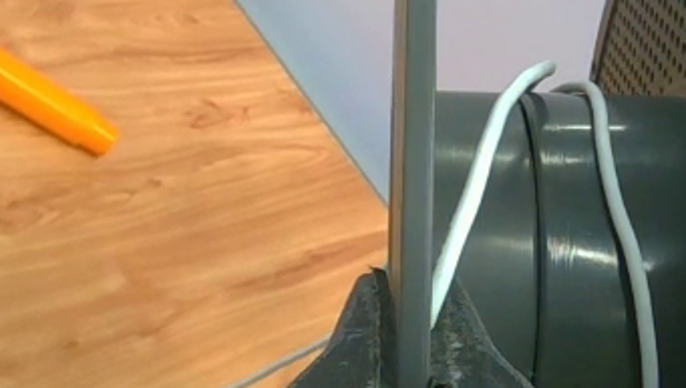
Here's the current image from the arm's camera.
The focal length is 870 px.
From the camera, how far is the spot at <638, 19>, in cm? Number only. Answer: 21.4
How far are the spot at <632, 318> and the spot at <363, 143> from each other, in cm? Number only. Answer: 88.6
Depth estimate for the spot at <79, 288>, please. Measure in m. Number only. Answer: 0.622
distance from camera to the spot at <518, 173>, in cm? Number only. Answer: 15.9
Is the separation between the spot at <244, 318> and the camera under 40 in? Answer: Yes
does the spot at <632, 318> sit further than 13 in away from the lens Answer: No
